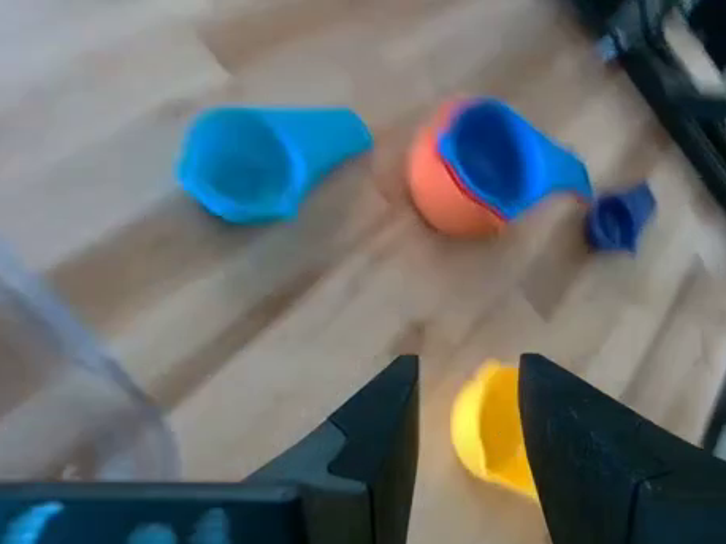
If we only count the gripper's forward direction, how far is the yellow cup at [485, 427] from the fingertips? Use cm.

17 centimeters

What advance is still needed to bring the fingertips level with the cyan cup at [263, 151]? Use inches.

8 inches

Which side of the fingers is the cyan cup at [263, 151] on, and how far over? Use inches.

left: 4 inches

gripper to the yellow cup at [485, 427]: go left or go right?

right

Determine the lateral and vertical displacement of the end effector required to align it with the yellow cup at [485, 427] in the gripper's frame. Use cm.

right: 2 centimeters; down: 13 centimeters

